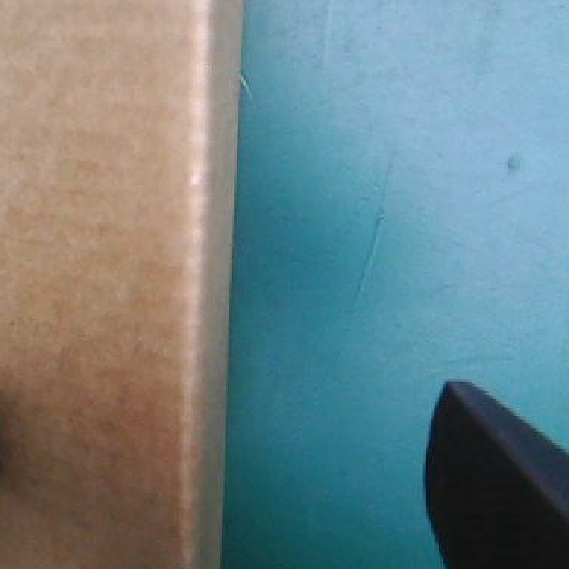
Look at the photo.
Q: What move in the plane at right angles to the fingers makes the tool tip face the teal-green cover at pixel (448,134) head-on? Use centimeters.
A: 6.4 to the right, 2.7 up
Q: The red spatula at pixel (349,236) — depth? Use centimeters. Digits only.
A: no red spatula in view
